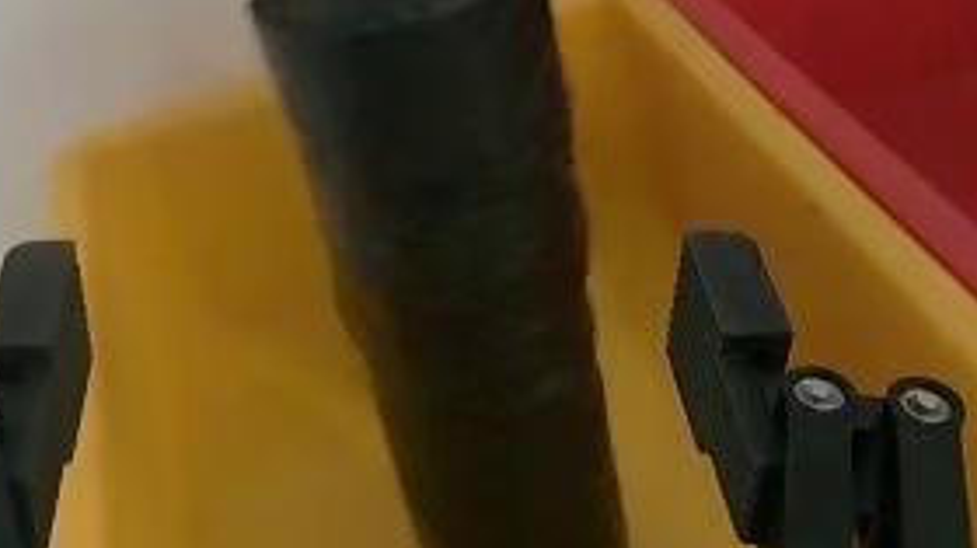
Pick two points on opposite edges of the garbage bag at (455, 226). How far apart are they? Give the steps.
True span ≈ 4.3 cm
Opposite edges: (327, 243), (583, 210)
Span in the image = √((583 − 327)² + (243 − 210)²) = 258 px
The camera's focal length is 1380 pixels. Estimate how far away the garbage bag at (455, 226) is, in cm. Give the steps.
Distance from the camera = focal length × true span ÷ span in the image = 1380 × 4.3 ÷ 258 = 23.0 cm
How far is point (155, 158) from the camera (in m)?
0.41
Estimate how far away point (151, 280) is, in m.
0.41
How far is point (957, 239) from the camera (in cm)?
28.4
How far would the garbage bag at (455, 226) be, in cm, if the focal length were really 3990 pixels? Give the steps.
Distance from the camera = focal length × true span ÷ span in the image = 3990 × 4.3 ÷ 258 = 66.5 cm
